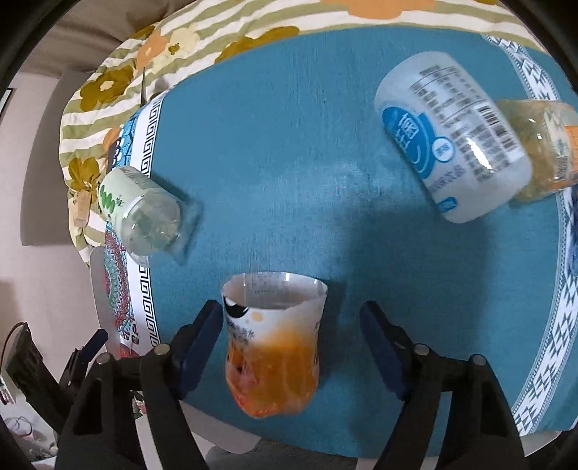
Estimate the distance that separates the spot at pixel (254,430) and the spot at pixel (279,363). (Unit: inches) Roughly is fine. About 6in.
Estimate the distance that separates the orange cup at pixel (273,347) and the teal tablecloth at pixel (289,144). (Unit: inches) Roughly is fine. About 5in.
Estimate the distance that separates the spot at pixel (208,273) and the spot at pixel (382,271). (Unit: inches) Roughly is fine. About 5in.
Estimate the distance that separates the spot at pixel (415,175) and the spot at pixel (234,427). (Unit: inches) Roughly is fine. About 11in.
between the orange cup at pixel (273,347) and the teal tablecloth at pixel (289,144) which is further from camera The teal tablecloth.
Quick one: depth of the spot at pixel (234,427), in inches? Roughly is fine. About 7in.
